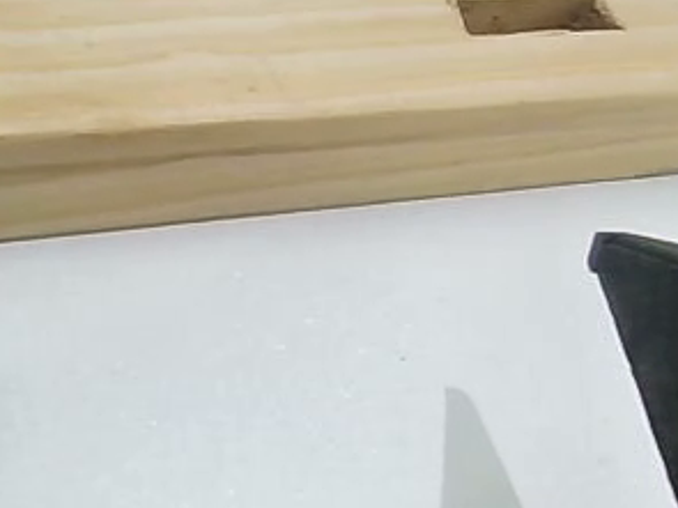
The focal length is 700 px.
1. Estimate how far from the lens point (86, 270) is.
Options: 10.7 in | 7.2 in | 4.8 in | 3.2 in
4.8 in
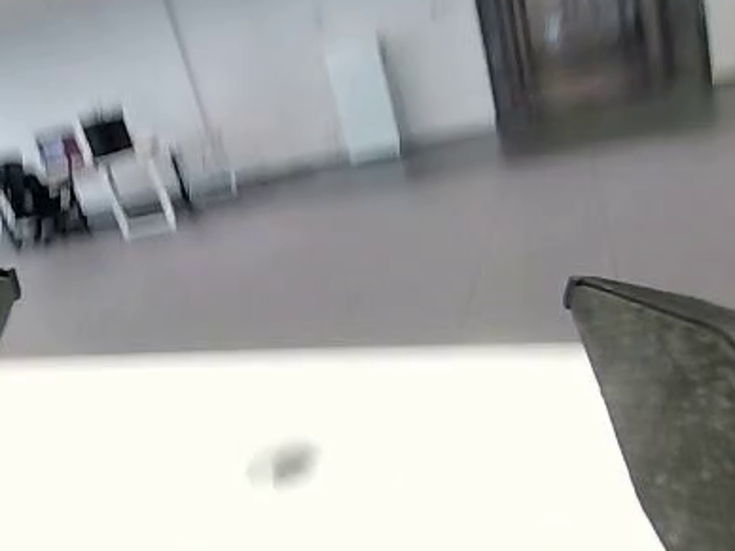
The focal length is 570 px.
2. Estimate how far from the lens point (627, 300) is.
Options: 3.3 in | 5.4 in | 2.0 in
3.3 in
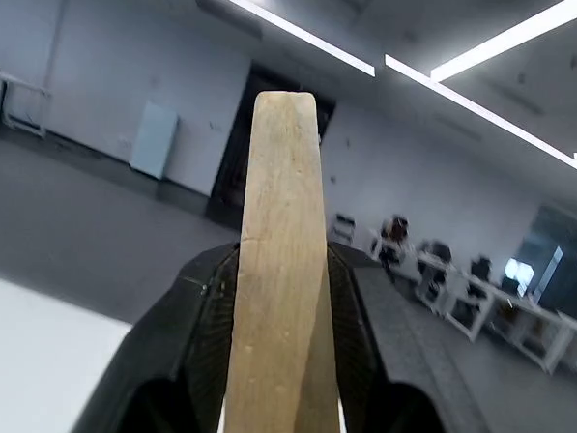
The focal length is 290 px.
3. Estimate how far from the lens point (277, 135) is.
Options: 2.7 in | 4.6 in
4.6 in
